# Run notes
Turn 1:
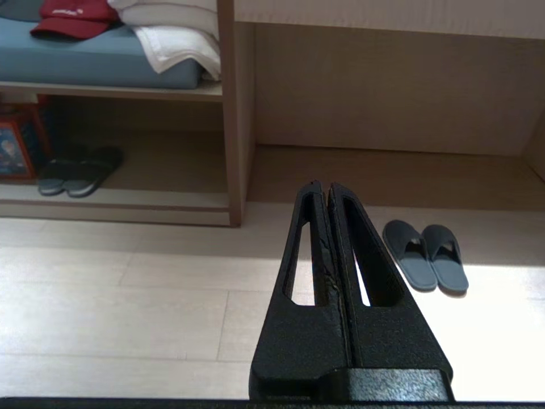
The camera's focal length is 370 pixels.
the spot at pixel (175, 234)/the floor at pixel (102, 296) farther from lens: the spot at pixel (175, 234)
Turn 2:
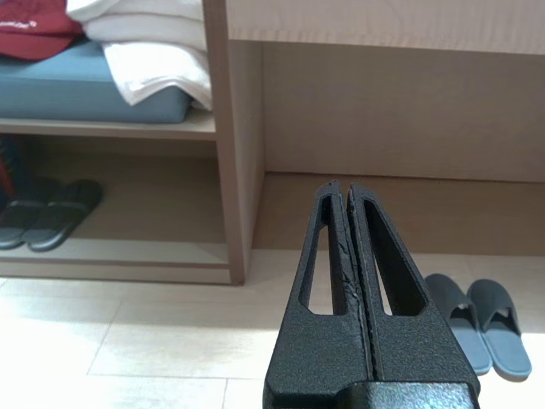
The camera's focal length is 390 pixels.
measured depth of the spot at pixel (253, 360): 846 mm
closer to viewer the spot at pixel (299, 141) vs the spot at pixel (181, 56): the spot at pixel (181, 56)
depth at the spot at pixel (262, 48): 1172 mm
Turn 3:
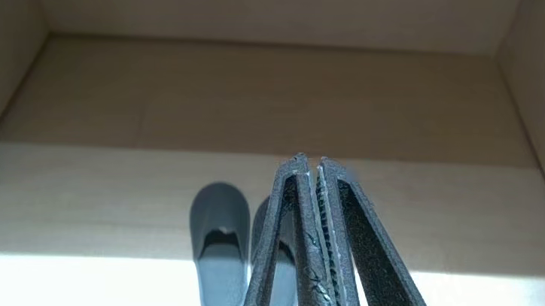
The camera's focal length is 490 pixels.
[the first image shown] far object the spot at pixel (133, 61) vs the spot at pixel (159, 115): the spot at pixel (159, 115)
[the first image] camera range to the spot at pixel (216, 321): 900 mm
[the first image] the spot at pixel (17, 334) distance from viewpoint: 873 mm
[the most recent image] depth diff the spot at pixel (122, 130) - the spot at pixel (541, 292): 239 mm
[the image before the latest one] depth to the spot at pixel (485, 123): 1222 mm
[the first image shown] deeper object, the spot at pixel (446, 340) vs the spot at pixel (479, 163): the spot at pixel (479, 163)
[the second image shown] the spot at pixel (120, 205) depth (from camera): 1160 mm
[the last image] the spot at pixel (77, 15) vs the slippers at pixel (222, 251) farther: the spot at pixel (77, 15)
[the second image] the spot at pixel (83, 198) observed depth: 1141 mm
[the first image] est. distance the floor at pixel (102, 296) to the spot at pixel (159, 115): 786 mm
